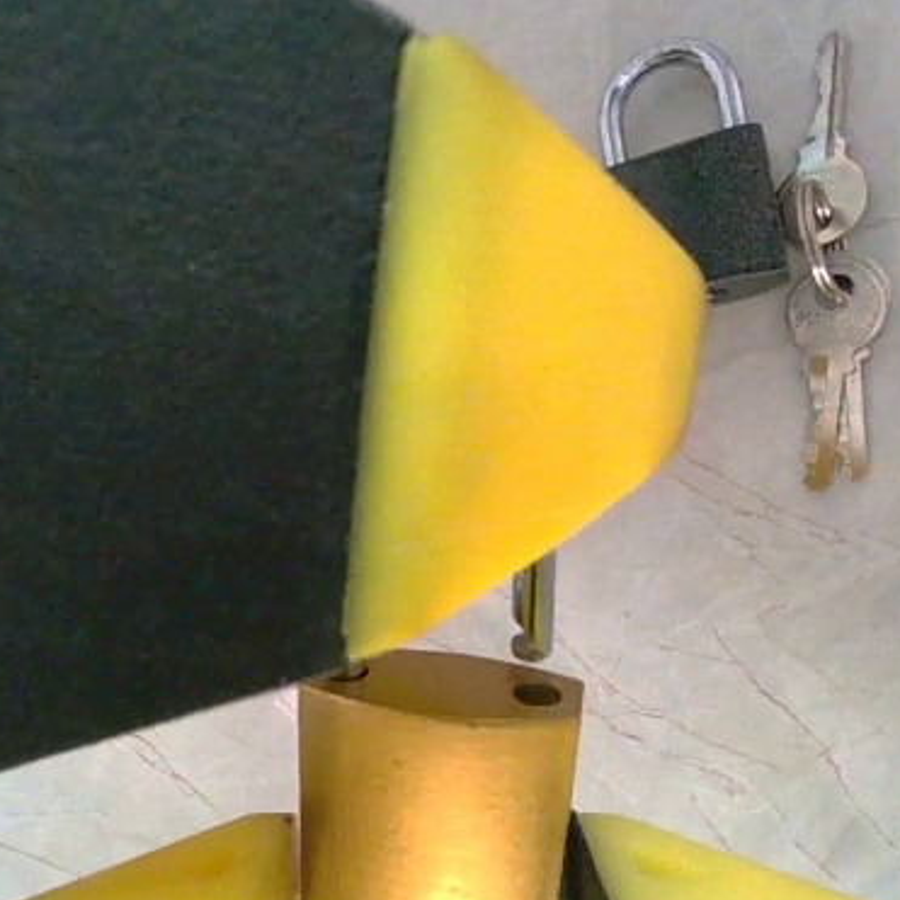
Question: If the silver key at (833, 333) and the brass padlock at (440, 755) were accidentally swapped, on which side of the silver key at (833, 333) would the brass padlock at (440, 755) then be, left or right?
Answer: right

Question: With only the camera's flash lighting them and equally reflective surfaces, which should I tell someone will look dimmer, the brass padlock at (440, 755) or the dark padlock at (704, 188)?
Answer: the dark padlock

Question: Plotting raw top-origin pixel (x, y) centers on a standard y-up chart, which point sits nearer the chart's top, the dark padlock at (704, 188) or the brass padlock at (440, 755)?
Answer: the brass padlock

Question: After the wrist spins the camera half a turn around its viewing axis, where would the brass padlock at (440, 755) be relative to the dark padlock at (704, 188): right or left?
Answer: right

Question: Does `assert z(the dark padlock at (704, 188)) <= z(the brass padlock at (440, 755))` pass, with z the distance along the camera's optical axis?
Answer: no

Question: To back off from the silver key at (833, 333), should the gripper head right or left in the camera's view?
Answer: left

